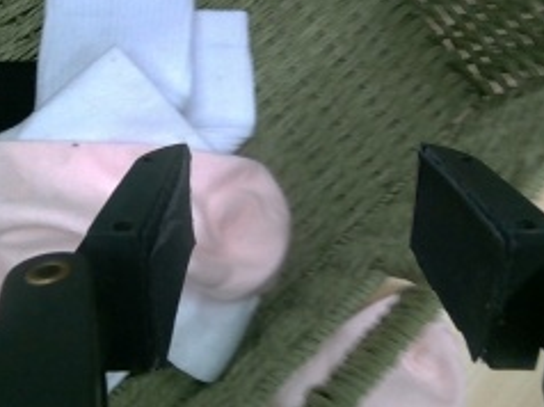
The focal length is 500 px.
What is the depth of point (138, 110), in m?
0.213
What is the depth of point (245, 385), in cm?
18.8
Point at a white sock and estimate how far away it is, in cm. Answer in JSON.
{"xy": [220, 110], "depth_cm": 25.0}
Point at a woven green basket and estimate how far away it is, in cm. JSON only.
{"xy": [460, 26], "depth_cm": 27.8}
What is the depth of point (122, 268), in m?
0.071
